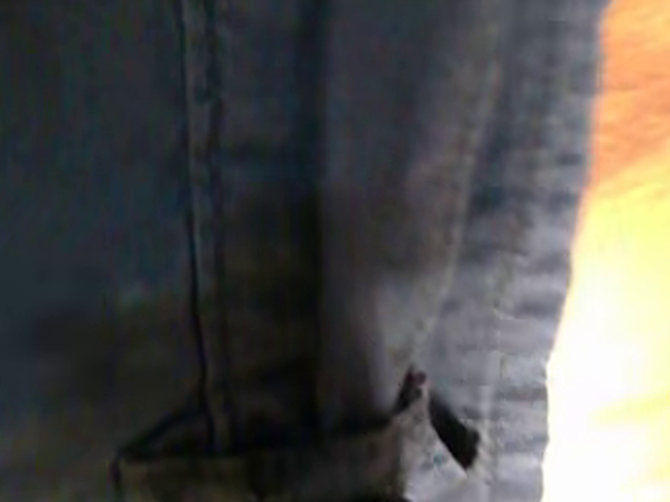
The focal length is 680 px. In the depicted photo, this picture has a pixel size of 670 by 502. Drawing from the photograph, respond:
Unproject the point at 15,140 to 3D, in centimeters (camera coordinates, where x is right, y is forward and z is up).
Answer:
(-3.9, 8.5, 1.3)

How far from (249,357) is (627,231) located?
0.066 meters

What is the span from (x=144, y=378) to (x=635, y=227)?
0.271 feet

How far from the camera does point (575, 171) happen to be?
0.104 meters

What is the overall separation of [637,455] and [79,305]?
11.0 cm

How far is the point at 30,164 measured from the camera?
8.7 centimetres

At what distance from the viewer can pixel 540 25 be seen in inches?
3.65

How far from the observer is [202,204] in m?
0.091

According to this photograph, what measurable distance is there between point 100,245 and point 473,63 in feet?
0.183

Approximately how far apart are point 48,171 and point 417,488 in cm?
7.5

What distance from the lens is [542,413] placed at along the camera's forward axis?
0.399 ft

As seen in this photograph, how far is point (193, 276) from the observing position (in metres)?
0.094

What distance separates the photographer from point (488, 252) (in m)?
0.104

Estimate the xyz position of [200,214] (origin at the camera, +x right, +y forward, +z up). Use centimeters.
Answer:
(-1.8, 9.2, 0.5)

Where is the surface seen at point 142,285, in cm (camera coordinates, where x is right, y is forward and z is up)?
(-2.6, 9.4, -0.5)

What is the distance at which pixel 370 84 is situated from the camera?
0.293 ft

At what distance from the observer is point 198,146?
0.089 m
